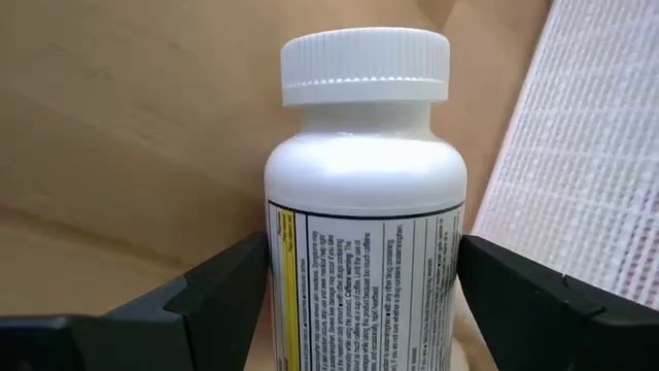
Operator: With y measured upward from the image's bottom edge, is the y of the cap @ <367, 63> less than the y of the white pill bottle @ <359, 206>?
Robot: no
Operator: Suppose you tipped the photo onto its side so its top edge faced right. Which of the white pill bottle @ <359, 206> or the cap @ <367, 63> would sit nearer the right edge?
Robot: the cap
